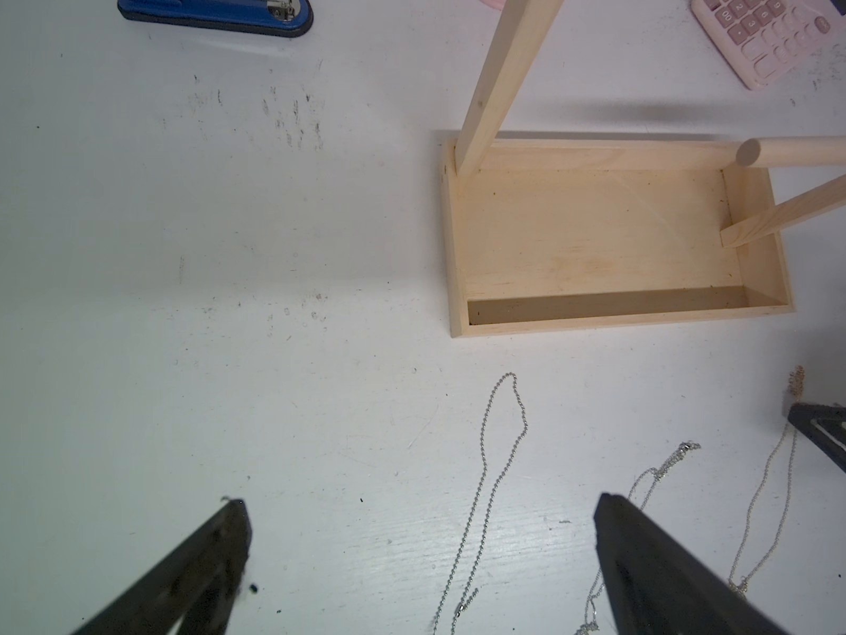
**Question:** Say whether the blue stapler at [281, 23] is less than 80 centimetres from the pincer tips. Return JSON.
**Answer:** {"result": true}

